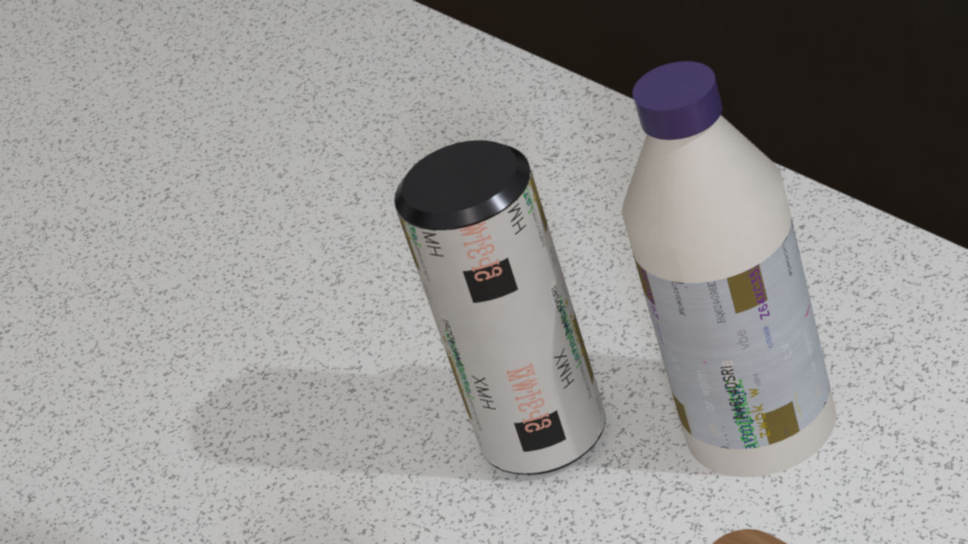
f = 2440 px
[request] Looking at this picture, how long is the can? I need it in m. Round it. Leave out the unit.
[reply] 0.14
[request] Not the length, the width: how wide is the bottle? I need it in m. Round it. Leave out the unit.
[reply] 0.06
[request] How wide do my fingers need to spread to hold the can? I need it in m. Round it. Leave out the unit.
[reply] 0.05
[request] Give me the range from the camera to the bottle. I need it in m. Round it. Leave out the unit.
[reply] 0.89
